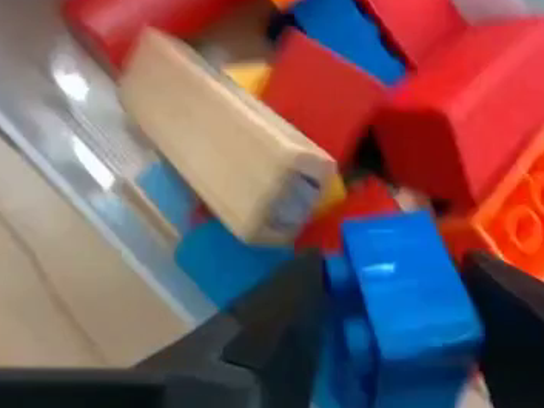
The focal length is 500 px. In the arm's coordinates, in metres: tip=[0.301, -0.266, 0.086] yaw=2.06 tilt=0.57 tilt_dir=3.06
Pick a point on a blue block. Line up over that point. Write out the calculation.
Blue block: at (409, 299)
Going straight down, the gripper lands at: (395, 267)
Offset right in the picture ≈ -0.005 m, ignoring height (the point only appears right of the landing spot because of the viewpoint)
Offset up in the picture ≈ -0.005 m
Picture right, in the arm's axes = (cos(yaw), sin(yaw)) = (cos(2.06), sin(2.06)) = (-0.470, 0.883)
Picture up, in the arm's axes = (-sin(yaw), cos(yaw)) = (-0.883, -0.470)
Move = offset right × picture right + offset up × picture up = -0.005 × (-0.470, 0.883) + (-0.005) × (-0.883, -0.470) = (0.007, -0.002) m
New position = tip + move = (0.301, -0.266) + (0.007, -0.002) = (0.308, -0.268) m
Distance to move = √(0.007² + (-0.002)²) = 0.007 m
Lined up before the move (within 0.02 m)? 0.007 < 0.02, so yes
